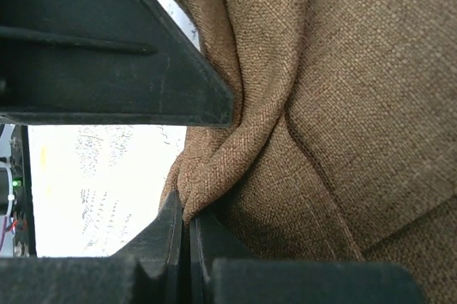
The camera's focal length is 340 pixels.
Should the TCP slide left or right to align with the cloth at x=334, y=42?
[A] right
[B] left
A
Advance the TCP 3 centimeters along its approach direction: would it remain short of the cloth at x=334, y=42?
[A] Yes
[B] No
B
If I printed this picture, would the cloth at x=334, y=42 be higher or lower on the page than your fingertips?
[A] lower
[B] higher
B
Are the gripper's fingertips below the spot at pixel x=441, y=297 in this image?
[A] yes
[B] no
B
